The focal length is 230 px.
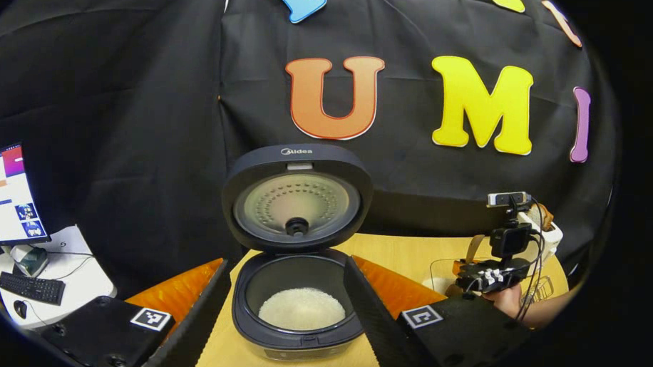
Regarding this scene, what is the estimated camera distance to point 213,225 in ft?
2.649

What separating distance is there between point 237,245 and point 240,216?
0.691 m

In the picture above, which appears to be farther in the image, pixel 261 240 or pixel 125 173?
pixel 125 173

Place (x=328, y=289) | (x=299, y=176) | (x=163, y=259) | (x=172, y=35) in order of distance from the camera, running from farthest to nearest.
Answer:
(x=163, y=259) → (x=172, y=35) → (x=328, y=289) → (x=299, y=176)

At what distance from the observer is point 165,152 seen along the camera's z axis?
2.011 feet

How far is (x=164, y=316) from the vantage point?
59mm

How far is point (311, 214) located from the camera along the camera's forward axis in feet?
1.189

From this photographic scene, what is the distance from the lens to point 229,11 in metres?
0.604

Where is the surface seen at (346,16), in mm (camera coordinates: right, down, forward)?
(94, -592, 531)

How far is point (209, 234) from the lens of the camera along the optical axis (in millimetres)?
804

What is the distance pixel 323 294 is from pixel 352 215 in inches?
7.73

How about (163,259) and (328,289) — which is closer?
(328,289)

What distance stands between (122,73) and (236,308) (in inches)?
31.26

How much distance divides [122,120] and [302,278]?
0.733 metres

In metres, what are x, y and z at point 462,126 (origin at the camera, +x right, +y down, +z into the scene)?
(0.375, -0.163, 0.516)

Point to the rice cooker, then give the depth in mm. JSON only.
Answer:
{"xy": [299, 295], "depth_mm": 388}

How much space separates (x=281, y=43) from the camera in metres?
0.638

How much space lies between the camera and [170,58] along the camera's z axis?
520 mm
